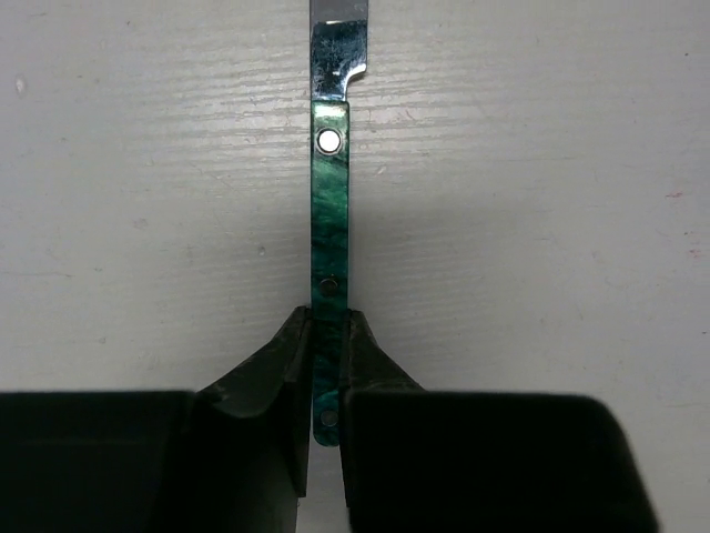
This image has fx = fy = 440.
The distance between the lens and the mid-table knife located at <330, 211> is 13.5 centimeters.
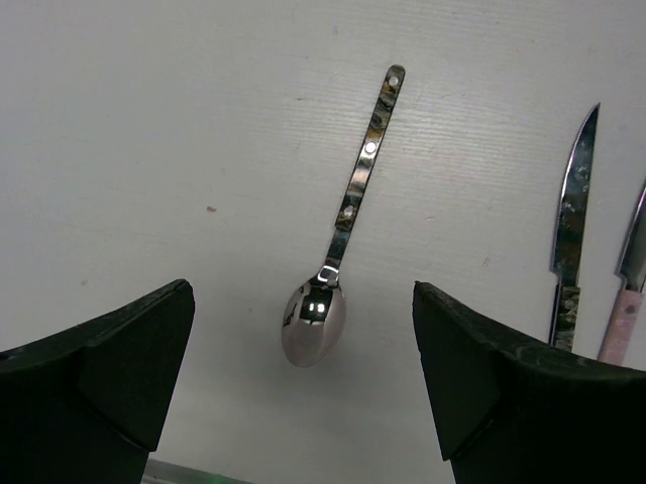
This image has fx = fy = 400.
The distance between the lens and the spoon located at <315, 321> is 26.0 centimeters.
